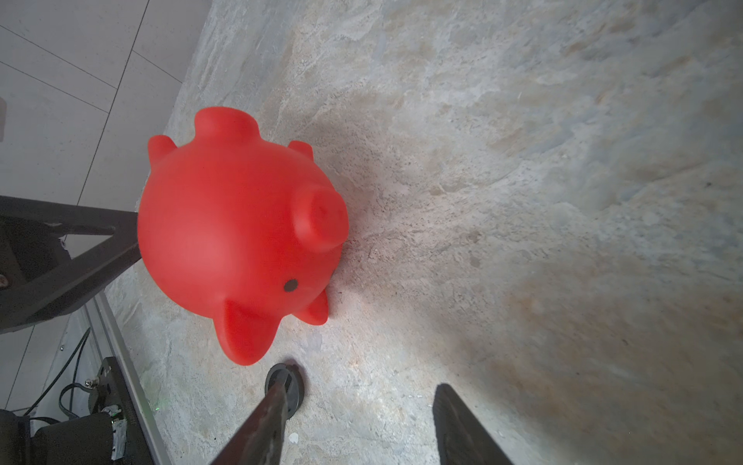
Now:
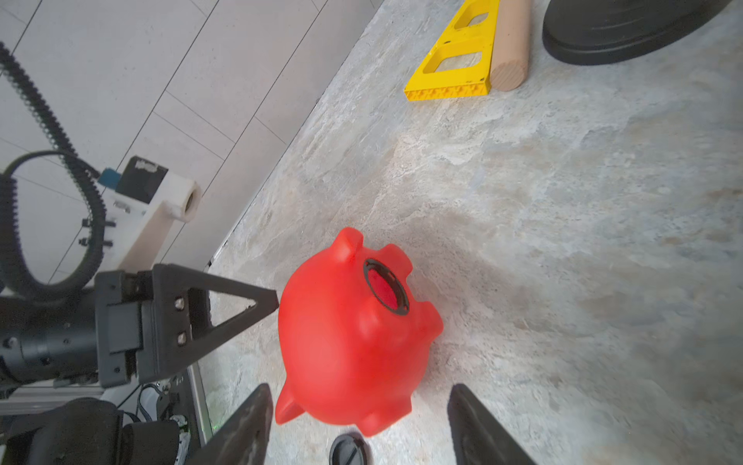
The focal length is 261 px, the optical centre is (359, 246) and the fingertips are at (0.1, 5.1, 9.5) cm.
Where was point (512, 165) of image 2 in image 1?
[414, 20]
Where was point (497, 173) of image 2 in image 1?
[399, 35]
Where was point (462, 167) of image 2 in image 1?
[363, 40]
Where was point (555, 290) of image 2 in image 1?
[467, 142]
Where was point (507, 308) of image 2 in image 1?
[422, 178]
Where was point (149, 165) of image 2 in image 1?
out of view
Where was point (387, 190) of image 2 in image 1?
[290, 93]
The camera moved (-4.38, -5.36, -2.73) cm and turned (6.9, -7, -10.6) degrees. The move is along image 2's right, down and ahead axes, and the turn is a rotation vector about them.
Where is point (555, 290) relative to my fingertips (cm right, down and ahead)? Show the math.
Match in image 1: (467, 142)
Lens distortion: small, but non-square pixels can throw off triangulation
Depth by eye ≈ 18.1 cm
Right of the camera ≈ 13.6 cm
Down from the camera ≈ 2.9 cm
From the fingertips = (right, down, depth) - fingertips = (13.6, 2.9, 18.1) - (0.1, 5.1, 9.5) = (13.5, -2.2, 8.6) cm
Between the fingers? no
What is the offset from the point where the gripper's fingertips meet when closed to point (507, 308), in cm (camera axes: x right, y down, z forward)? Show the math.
Match in image 1: (422, 178)
Lens distortion: small, but non-square pixels can throw off triangulation
Depth by eye ≈ 19.3 cm
Right of the camera ≈ 11.0 cm
Down from the camera ≈ 4.3 cm
From the fingertips = (right, down, depth) - fingertips = (11.0, 4.3, 19.3) - (0.1, 5.1, 9.5) = (10.9, -0.8, 9.8) cm
Between the fingers? no
